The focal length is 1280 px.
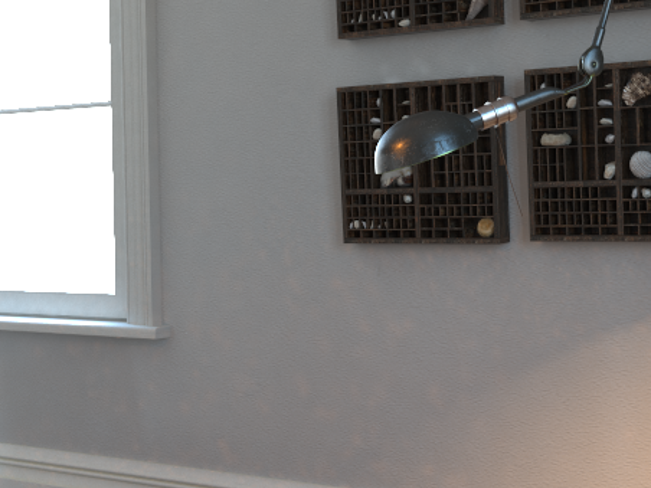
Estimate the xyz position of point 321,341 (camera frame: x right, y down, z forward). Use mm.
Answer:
(-9, 270, 3525)

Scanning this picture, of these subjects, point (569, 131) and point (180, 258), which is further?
point (180, 258)

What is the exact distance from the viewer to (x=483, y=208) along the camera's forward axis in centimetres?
318

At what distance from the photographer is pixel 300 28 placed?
3529 mm

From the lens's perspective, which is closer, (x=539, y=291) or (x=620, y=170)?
(x=620, y=170)

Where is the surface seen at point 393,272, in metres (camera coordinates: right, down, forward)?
(0.18, 0.08, 3.38)

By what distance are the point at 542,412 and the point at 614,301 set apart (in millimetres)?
340

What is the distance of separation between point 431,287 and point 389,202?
247 mm

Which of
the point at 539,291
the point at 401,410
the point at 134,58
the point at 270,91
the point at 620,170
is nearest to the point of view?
the point at 620,170

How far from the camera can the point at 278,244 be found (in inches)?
142

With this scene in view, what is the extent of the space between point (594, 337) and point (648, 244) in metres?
0.27

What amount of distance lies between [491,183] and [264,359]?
0.90m

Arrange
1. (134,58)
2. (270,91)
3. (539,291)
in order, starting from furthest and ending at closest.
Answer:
(134,58) → (270,91) → (539,291)

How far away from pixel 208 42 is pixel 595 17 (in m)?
1.21

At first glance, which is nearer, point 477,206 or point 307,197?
point 477,206

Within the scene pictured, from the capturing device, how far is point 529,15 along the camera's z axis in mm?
3062

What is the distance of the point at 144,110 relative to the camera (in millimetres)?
3819

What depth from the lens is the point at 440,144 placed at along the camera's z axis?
1.74 metres

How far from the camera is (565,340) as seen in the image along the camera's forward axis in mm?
3100

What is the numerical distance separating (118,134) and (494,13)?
1.39 metres

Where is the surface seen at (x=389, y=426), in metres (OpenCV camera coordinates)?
(0.17, 0.49, 3.40)

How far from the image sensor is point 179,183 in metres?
3.81

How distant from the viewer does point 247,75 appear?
143 inches
